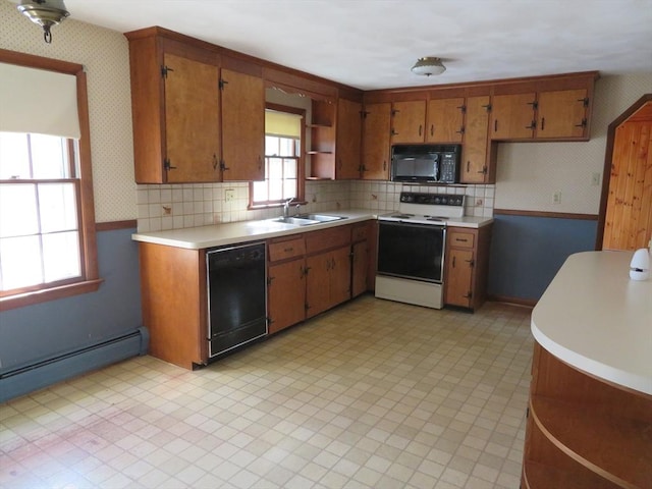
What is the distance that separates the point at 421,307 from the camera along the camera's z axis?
15.1 ft

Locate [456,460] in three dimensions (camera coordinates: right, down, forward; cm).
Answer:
(62, 103, 220)

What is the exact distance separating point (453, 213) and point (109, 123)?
335 cm

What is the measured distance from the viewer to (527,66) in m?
3.75

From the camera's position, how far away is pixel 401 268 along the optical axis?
185 inches

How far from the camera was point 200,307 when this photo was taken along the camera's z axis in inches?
118

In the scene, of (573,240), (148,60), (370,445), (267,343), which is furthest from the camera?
(573,240)

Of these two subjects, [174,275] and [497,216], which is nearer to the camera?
[174,275]

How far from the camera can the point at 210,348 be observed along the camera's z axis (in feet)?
10.2

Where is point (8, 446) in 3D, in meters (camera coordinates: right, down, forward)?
(-1.54, 0.98, 2.25)

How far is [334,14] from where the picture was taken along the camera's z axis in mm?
2568

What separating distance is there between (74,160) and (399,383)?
248 cm

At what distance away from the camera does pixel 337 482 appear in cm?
204

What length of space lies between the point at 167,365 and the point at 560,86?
3.94 m

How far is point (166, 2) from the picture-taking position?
2.43 meters

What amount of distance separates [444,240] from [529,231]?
2.98 ft

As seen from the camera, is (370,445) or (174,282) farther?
(174,282)

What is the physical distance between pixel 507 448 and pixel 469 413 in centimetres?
35

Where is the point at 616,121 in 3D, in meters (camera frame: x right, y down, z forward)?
(2.55, -1.08, 4.06)

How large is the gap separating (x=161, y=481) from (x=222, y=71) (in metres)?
2.64

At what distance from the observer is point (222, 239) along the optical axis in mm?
3053

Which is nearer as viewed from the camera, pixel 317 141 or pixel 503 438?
pixel 503 438

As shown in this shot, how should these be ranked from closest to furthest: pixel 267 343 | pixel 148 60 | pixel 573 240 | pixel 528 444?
pixel 528 444 < pixel 148 60 < pixel 267 343 < pixel 573 240
